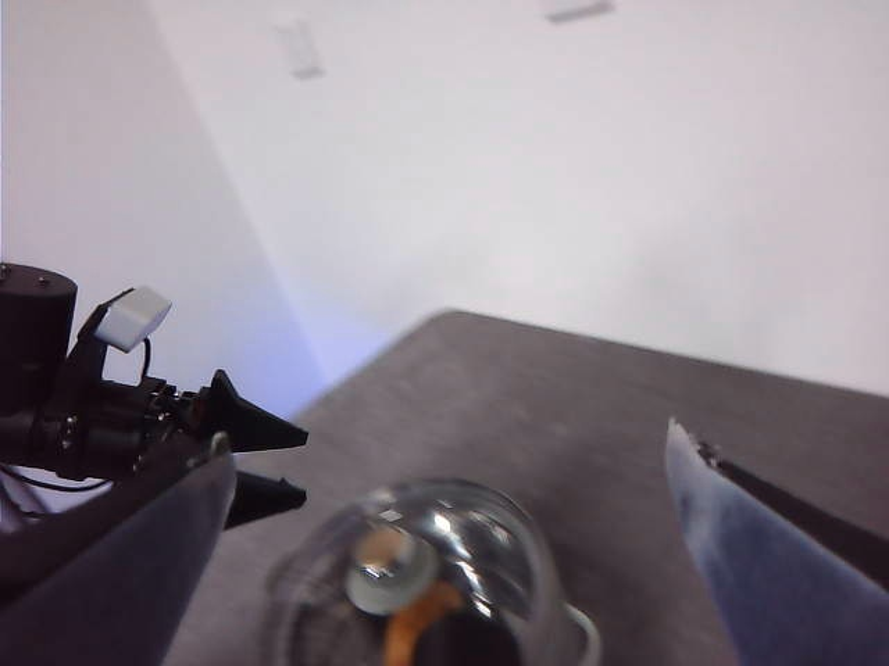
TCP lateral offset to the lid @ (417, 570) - 2.7 cm to the left
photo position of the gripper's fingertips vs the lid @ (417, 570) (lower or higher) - higher
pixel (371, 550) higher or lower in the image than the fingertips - lower
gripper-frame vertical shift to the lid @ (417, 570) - 25.9 cm down
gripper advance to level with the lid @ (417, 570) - 25.1 cm
